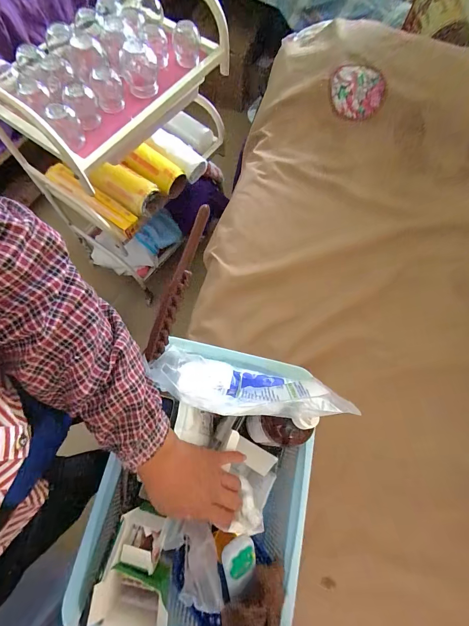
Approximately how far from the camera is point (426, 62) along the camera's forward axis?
0.80 m

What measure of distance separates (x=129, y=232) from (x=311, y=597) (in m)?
0.86

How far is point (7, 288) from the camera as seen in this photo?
213mm

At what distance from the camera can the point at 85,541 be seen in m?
0.39

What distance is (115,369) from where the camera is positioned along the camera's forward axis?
27.8cm

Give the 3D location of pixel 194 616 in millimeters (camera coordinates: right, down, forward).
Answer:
(-52, 390, 386)

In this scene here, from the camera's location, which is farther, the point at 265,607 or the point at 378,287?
the point at 378,287

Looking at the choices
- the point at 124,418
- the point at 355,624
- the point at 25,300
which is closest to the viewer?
the point at 25,300

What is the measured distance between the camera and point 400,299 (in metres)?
0.60

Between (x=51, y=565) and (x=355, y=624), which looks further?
(x=51, y=565)

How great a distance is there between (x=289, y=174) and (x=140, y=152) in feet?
1.44

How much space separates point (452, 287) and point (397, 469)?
1.236 feet

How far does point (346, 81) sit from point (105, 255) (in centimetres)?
88.7

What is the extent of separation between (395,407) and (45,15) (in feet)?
4.63

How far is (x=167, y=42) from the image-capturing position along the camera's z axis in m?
0.73

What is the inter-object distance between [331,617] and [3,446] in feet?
1.70

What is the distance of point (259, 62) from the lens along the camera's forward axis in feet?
4.11

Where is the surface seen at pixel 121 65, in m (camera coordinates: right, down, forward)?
(-0.259, -0.567, 0.687)

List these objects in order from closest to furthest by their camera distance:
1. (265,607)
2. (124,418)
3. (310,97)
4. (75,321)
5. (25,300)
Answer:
(25,300) < (75,321) < (124,418) < (265,607) < (310,97)

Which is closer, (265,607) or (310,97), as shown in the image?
(265,607)

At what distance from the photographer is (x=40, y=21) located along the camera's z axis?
890 millimetres

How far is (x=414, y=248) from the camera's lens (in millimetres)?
641

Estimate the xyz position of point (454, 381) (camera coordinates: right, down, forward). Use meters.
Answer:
(0.413, 0.129, 0.564)
